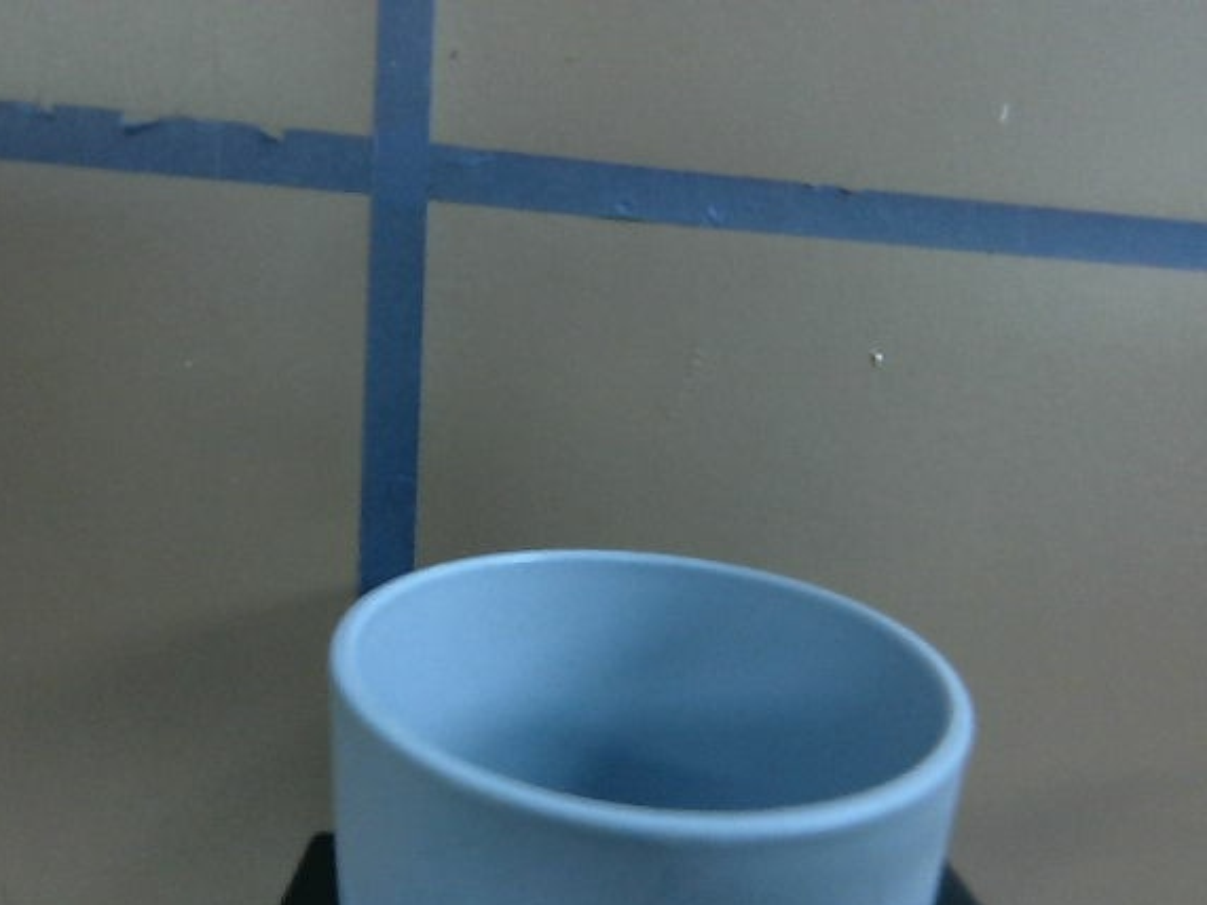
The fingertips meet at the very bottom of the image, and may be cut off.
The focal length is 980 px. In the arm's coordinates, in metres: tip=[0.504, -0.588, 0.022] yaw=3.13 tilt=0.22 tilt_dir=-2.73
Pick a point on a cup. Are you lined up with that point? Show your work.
Cup: pixel (645, 783)
Where the gripper would land: (608, 864)
Error right in the picture: about 0.011 m
Error up in the picture: about 0.009 m
Picture right, in the arm's axes = (cos(yaw), sin(yaw)) = (cos(3.13), sin(3.13)) = (-1.000, 0.012)
Picture up, in the arm's axes = (-sin(yaw), cos(yaw)) = (-0.012, -1.000)
Move = error right * picture right + error up * picture up = 0.011 * (-1.000, 0.012) + 0.009 * (-0.012, -1.000) = (-0.011, -0.009) m
Target = tip + move = (0.504, -0.588) + (-0.011, -0.009) = (0.493, -0.597) m
Length of the move = sqrt((-0.011)^2 + (-0.009)^2) = 0.014 m
Lined up (within 0.02 m)? 0.014 < 0.02, so yes
